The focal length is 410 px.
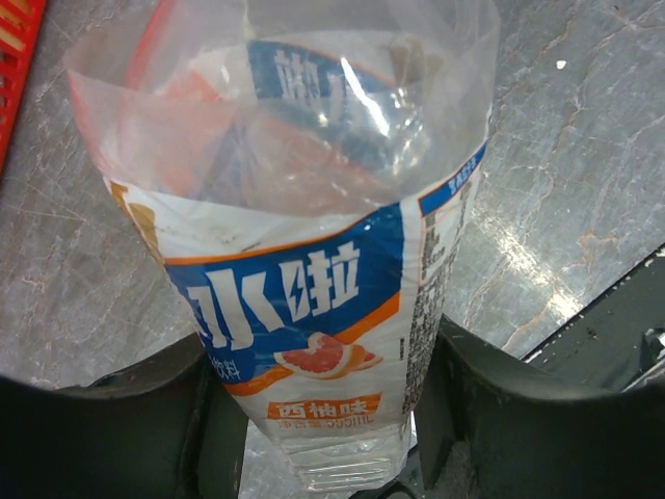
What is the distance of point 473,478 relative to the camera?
76mm

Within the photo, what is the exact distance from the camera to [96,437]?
0.05 metres

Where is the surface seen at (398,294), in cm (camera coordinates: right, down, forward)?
(1.0, 0.7, 6.5)

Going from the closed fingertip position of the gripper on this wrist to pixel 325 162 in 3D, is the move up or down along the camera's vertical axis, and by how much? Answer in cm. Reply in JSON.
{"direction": "up", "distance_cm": 3.3}

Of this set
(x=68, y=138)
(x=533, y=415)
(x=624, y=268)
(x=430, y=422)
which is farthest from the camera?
(x=68, y=138)

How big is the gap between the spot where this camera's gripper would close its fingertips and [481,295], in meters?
0.20

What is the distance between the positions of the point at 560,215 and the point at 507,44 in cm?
13.6

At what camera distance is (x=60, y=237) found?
1.122 feet

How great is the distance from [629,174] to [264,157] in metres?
0.33

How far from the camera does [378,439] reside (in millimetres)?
115

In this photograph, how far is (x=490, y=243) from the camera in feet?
1.01

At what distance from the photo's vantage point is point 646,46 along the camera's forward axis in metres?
0.30

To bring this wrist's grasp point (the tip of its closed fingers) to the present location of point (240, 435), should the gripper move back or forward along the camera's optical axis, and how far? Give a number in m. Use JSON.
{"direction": "back", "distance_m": 0.034}

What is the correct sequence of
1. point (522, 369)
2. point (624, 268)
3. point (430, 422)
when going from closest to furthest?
point (522, 369), point (430, 422), point (624, 268)

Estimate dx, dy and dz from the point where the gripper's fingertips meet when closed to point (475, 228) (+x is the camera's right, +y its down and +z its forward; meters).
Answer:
(0.106, -0.037, 0.161)

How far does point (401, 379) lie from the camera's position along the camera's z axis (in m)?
0.09

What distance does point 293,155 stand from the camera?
6.0cm

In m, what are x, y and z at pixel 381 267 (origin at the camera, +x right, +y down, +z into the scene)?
(0.006, 0.003, 0.061)

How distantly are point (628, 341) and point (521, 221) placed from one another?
118mm

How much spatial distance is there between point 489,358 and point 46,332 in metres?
0.39

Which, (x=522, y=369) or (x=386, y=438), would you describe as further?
(x=386, y=438)

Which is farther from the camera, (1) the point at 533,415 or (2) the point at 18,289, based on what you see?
(2) the point at 18,289

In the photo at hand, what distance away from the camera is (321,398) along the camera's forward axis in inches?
3.39

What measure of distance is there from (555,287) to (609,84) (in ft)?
0.51

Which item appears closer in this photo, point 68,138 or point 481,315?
point 481,315

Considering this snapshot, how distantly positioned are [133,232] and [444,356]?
1.024 ft

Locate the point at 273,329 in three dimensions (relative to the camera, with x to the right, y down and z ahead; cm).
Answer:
(-1.1, 1.3, 6.7)
